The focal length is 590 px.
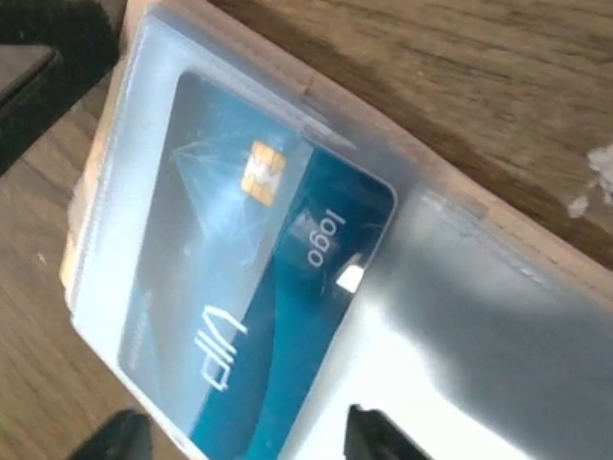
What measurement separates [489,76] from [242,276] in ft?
0.199

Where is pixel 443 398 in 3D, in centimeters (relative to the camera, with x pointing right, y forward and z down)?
(2.5, 11.2, 3.1)

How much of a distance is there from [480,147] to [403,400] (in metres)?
0.050

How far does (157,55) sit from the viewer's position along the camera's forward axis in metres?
0.127

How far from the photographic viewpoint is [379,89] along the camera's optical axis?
0.112 metres

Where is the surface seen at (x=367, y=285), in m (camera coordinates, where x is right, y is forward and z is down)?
(0.011, 0.113, 0.010)

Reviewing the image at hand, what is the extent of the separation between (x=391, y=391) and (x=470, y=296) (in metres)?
0.026

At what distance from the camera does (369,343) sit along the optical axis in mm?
116

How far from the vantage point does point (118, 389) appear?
0.615ft

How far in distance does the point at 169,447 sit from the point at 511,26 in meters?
0.146

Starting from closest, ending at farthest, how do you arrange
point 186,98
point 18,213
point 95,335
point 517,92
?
1. point 517,92
2. point 186,98
3. point 95,335
4. point 18,213

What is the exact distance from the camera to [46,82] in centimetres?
13.6

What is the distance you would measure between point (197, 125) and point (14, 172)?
0.117 meters

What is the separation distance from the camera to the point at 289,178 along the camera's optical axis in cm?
11.2

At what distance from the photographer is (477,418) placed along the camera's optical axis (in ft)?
0.362

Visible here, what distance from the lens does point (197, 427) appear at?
0.143m

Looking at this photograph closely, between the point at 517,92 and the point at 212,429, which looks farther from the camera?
the point at 212,429

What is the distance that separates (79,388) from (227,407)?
0.310 ft

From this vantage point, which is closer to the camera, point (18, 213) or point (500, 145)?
point (500, 145)

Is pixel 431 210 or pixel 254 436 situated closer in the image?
pixel 431 210

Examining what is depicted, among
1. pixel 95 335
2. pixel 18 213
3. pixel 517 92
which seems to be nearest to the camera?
pixel 517 92

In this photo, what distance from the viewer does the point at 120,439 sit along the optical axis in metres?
0.077

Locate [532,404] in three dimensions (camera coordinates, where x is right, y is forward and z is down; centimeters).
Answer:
(3.8, 10.5, 3.0)
